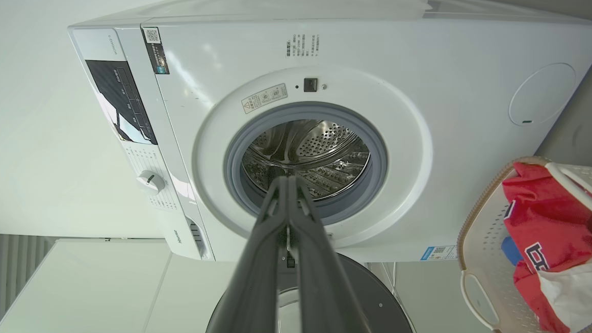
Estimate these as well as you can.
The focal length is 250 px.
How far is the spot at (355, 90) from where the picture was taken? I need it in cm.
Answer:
42.2 cm.
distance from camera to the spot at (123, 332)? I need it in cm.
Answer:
100.3 cm.
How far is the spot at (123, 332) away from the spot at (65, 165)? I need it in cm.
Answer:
78.2 cm.
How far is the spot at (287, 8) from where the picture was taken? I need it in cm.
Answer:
41.9 cm.
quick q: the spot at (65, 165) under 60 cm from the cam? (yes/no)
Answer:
No.
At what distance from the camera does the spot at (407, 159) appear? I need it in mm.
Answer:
512 mm.
